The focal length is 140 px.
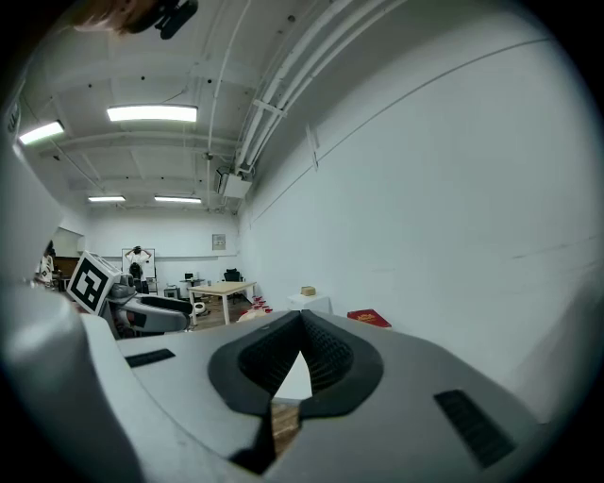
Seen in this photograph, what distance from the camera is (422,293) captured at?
62.4 centimetres

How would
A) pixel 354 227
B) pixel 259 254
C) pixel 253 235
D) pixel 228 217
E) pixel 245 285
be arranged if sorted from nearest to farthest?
1. pixel 354 227
2. pixel 245 285
3. pixel 259 254
4. pixel 253 235
5. pixel 228 217

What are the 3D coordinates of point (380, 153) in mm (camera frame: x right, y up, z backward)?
(567, 609, -822)

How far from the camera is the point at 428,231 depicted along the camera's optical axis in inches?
24.10

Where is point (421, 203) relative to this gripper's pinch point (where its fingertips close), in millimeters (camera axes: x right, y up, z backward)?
(690, 261, -534)

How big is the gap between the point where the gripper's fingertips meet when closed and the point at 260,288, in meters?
3.154

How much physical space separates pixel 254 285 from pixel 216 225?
306.6 centimetres

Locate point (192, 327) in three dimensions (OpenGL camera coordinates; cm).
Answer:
(-213.0, -175.4, -217.5)

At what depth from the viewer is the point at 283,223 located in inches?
80.97

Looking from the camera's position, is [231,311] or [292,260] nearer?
[292,260]

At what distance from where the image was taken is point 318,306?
1187 mm

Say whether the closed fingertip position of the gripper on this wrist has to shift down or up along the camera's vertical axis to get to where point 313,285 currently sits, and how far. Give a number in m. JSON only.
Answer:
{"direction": "down", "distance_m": 0.426}

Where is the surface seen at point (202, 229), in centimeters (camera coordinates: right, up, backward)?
(-351.3, 38.4, -455.7)

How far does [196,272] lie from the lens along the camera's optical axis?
4.279m

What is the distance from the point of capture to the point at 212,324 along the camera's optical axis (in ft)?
7.964

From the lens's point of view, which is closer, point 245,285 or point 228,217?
point 245,285

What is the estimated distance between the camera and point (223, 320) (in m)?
2.701

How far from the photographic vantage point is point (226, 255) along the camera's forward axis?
4.961 meters

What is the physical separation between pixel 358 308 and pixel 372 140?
50.88 inches

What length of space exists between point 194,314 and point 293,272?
2.421 metres

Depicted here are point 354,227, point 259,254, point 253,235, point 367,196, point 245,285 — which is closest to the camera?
point 367,196

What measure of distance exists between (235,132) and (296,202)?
86.88 inches

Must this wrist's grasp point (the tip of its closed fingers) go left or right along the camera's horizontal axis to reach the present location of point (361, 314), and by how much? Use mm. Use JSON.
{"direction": "right", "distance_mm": 405}

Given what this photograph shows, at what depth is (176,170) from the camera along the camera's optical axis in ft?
8.980

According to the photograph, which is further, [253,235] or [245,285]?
[253,235]

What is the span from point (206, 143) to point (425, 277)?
12.408 feet

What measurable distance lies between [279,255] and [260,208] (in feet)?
4.537
